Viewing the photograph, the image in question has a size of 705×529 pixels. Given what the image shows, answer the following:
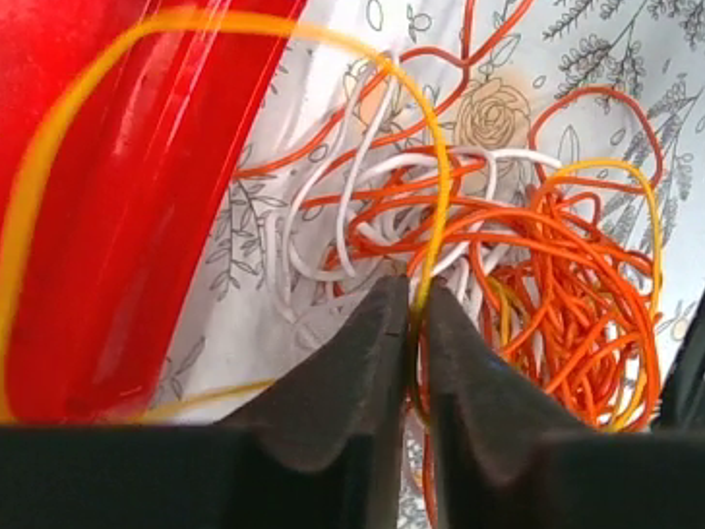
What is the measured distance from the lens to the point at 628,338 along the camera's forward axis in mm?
186

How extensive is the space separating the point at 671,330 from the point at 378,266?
0.410ft

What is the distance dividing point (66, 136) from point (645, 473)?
16.8cm

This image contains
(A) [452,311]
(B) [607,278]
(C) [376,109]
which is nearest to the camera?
(A) [452,311]

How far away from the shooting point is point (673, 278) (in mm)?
264

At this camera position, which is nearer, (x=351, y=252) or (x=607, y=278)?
(x=607, y=278)

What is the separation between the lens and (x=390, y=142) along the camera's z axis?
208 mm

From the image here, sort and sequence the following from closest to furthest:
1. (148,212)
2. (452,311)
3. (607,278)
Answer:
(452,311), (148,212), (607,278)

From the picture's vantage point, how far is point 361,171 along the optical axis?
20.7 centimetres

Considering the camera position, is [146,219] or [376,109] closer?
[146,219]

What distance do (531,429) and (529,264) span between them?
0.427 ft

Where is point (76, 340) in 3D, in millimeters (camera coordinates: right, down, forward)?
(-51, 14, 148)

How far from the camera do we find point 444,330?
11.2cm

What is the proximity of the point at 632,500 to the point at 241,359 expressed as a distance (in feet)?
0.600

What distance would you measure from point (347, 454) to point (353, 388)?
0.020m

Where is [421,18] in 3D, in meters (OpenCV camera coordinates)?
(0.019, -0.067, 0.202)

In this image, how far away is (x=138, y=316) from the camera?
154 millimetres

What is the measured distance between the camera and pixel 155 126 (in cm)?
14.3

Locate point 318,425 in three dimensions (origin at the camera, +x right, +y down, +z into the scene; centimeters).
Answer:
(-0.3, 1.6, 8.0)

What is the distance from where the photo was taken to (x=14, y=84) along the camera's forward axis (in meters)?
0.171

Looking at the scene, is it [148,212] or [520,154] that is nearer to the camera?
[148,212]

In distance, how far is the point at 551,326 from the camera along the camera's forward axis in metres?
0.194

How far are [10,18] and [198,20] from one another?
0.173 feet
